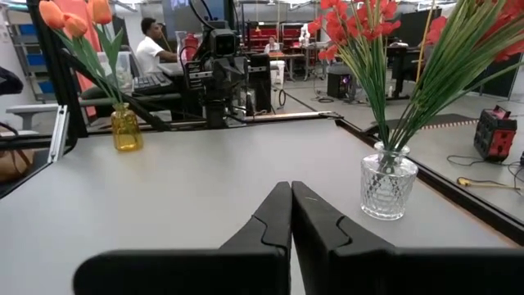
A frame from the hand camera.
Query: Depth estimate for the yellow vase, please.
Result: Somewhere near 25.5 in.
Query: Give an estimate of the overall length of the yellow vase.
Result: 4.6 in.
